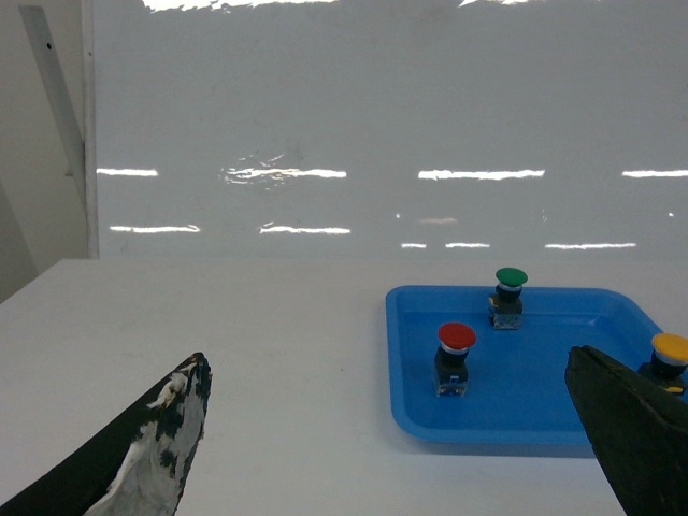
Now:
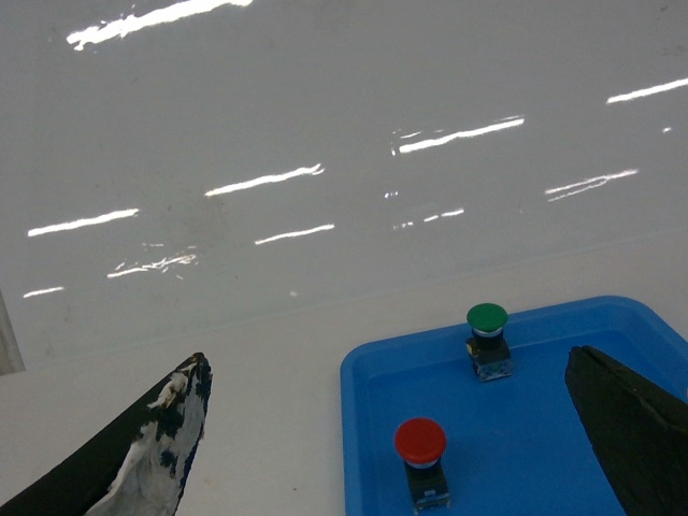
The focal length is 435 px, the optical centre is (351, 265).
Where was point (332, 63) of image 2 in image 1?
[419, 65]
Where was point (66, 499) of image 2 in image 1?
on the gripper
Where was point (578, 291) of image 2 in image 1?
[578, 288]
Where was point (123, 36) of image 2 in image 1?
[254, 5]
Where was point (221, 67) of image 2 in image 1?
[329, 47]
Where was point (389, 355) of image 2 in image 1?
[424, 297]
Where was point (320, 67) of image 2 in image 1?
[409, 66]
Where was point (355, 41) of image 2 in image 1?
[441, 52]
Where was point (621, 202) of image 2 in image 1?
[624, 230]
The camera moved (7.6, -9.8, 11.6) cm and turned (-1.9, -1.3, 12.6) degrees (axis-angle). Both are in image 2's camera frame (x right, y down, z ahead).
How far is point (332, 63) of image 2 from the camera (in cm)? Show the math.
Same point in image 1: (419, 65)
Lens distortion: small
Corrected for the turn = (419, 65) rotated by (1.9, 1.3, -12.6) degrees = (382, 35)
Parallax in x = 382 − 332 = 50 px
Pixels from centre = 382 − 351 = 31 px
Depth = (focal length × move right − pixels from centre × move ahead) / parallax = (435 × 7.6 − 31 × 11.6) / 50 = (3306 − 359.6) / 50 = 2946.4 / 50 = 58.9 cm
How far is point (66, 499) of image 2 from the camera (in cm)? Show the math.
Same point in image 1: it moves with the camera, so can't triangulate
Depth by eye ≈ 6.0 cm
